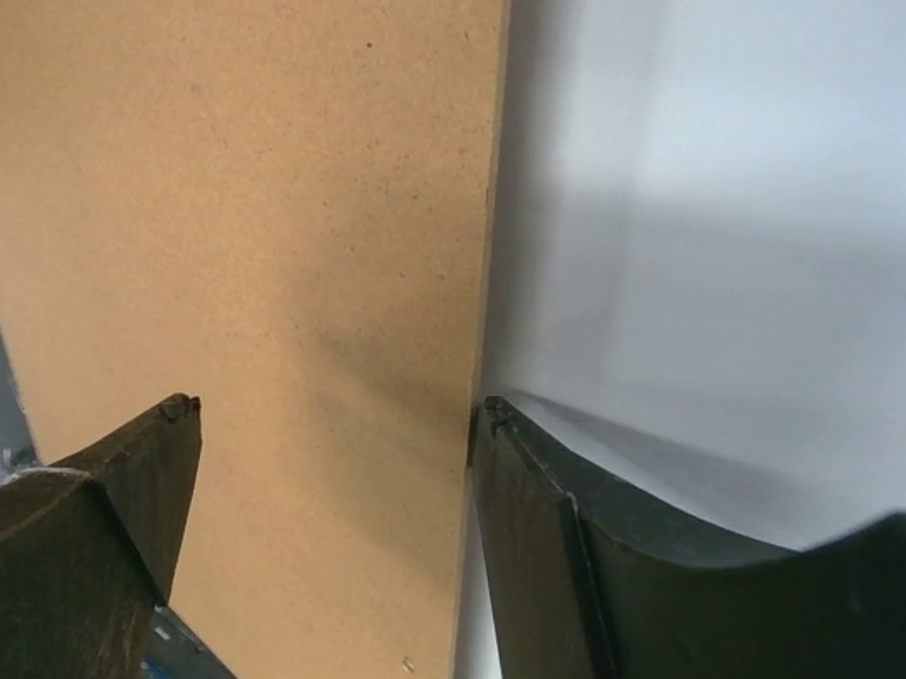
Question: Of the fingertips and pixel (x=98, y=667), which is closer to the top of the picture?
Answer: the fingertips

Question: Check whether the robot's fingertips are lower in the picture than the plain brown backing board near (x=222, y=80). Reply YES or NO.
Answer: YES

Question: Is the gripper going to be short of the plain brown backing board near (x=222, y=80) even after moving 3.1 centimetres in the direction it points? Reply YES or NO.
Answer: YES

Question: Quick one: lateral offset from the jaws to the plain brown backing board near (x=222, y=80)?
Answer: left: 2.6 centimetres

